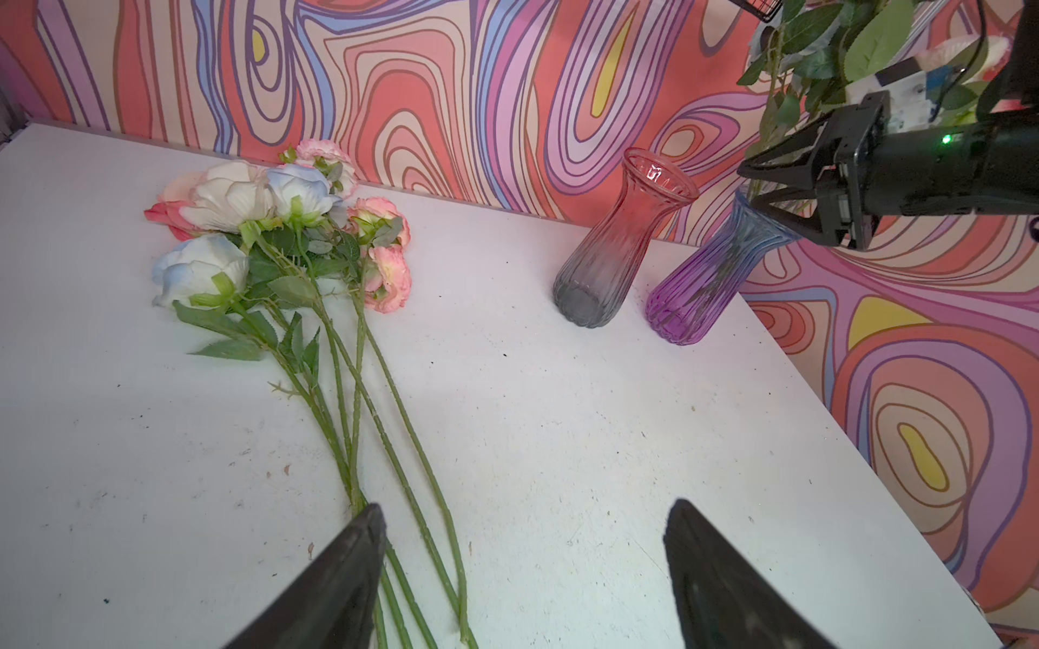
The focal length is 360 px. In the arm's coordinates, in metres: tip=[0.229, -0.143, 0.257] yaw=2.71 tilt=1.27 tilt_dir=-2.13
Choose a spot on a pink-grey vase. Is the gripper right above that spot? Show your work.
Pink-grey vase: pixel (597, 273)
Where the gripper would land: (390, 641)
Offset right in the picture ≈ 0.172 m
Offset up in the picture ≈ 0.350 m
Picture right, in the arm's axes = (cos(yaw), sin(yaw)) = (cos(2.71), sin(2.71)) = (-0.908, 0.418)
Picture up, in the arm's axes = (-sin(yaw), cos(yaw)) = (-0.418, -0.908)
Move = offset right · picture right + offset up · picture up = 0.172 · (-0.908, 0.418) + 0.350 · (-0.418, -0.908) = (-0.302, -0.246) m
New position = tip + move = (0.229, -0.143) + (-0.302, -0.246) = (-0.073, -0.389) m
Distance to move = √((-0.302)² + (-0.246)²) = 0.390 m
Lined up (within 0.02 m)? 0.390 ≥ 0.02, so no
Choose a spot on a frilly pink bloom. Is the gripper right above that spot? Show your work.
Frilly pink bloom: pixel (387, 289)
Where the gripper would land: (390, 641)
Offset right in the picture ≈ -0.074 m
Offset up in the picture ≈ 0.278 m
Picture right, in the arm's axes = (cos(yaw), sin(yaw)) = (cos(2.71), sin(2.71)) = (-0.908, 0.418)
Picture up, in the arm's axes = (-sin(yaw), cos(yaw)) = (-0.418, -0.908)
Move = offset right · picture right + offset up · picture up = -0.074 · (-0.908, 0.418) + 0.278 · (-0.418, -0.908) = (-0.049, -0.283) m
New position = tip + move = (0.229, -0.143) + (-0.049, -0.283) = (0.180, -0.426) m
Distance to move = √((-0.049)² + (-0.283)²) = 0.287 m
Lined up (within 0.02 m)? 0.287 ≥ 0.02, so no
